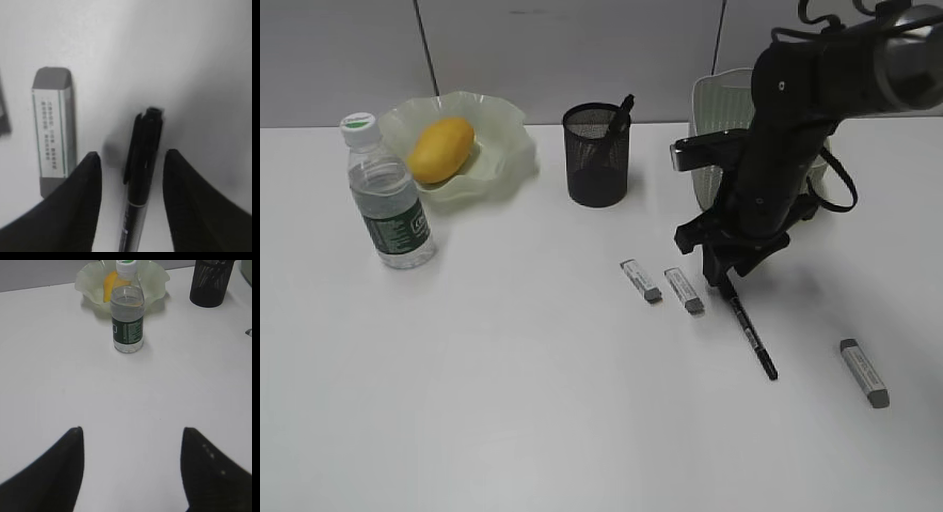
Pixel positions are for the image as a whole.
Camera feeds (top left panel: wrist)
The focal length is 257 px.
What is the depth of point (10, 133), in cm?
13.4
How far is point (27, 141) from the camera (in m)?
0.135
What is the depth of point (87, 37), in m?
0.118
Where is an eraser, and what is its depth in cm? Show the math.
Pixel: (54, 128)
Opposite edges: (36, 133), (75, 130)
Apparent size = √((75 − 36)² + (133 − 130)²) = 39 px
Real size ≈ 1.9 cm
Depth = focal length × real size ÷ apparent size = 257 × 1.9 ÷ 39 = 12.5 cm
